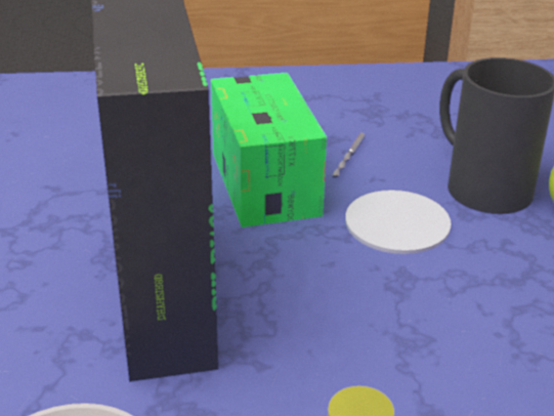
Which is closer: the spot at pixel (x=112, y=68), the spot at pixel (x=238, y=95)?
Answer:
spot at pixel (x=112, y=68)
From the camera, how far is the spot at pixel (x=182, y=122)? Report lengths in centimeters. Roughly is fine. Digits only.
Answer:
47
Let me check the distance from the box at pixel (x=157, y=175) to the mug at pixel (x=497, y=132). Report lengths in centimeters. Roughly is fine. Digits only.
Answer:
32
Could you estimate how far the mug at pixel (x=497, y=132) is from the camera? Report lengths in centimeters. Roughly is fine. Digits only.
Answer:
69
What's farther from the viewpoint: the box at pixel (x=157, y=175) or the spot at pixel (x=353, y=144)?
Answer:
spot at pixel (x=353, y=144)
How far away does the spot at pixel (x=89, y=122) sit from the point where this was shot? Report lengths in centimeters. Roughly is fine. Digits only.
Answer:
86
Depth of the spot at pixel (x=87, y=19) from the viewer? Report lengths in centimeters. Roughly is fine. Digits only.
Answer:
284
what depth is the spot at pixel (x=182, y=180) at
Report lengths in centimeters. Roughly is fine. Digits only.
Answer:
49
